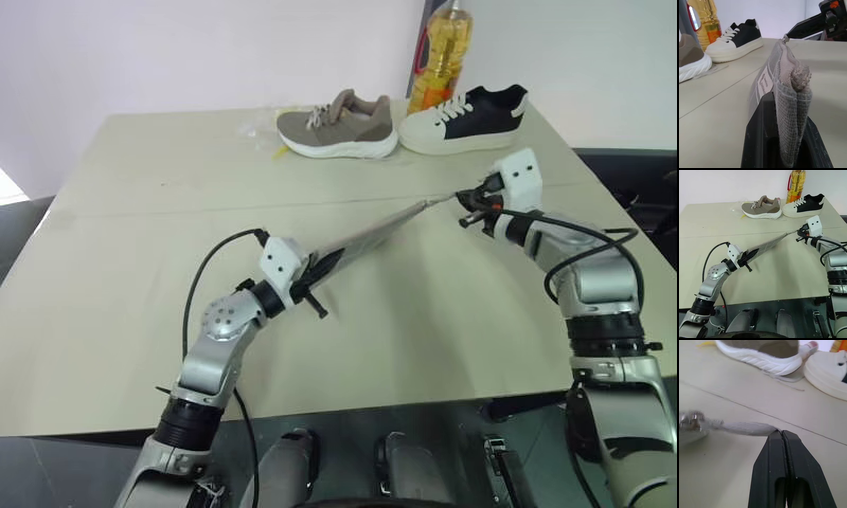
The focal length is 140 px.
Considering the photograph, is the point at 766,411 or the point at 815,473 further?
the point at 766,411

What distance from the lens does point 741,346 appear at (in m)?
0.33

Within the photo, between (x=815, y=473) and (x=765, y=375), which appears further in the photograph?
(x=765, y=375)

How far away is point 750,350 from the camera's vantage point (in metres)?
0.32

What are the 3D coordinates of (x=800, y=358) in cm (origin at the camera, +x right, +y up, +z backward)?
(8.5, 14.9, -31.0)

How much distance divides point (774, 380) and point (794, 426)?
0.449 ft

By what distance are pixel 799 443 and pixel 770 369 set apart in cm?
27.6

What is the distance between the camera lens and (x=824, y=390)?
30.6 centimetres

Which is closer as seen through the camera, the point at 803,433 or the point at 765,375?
the point at 803,433

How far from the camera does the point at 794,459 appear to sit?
0.06 metres

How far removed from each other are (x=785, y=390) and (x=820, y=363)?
98 mm

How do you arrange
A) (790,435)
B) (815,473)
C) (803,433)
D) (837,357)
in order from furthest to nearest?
(837,357), (803,433), (790,435), (815,473)

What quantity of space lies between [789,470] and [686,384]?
28.5 centimetres

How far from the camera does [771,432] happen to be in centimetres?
9.1

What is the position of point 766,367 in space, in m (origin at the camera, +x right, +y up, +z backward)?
(0.008, 0.131, -0.318)

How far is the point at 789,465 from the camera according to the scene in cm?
6.2

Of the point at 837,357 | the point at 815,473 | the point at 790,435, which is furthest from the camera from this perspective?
the point at 837,357

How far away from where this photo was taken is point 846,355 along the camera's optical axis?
0.29 m

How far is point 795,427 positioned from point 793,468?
18.1 centimetres

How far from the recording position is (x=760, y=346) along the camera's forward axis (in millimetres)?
298

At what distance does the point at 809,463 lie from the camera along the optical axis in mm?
63

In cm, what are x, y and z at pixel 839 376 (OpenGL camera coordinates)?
(15.9, 9.9, -28.2)

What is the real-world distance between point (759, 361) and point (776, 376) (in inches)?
2.02
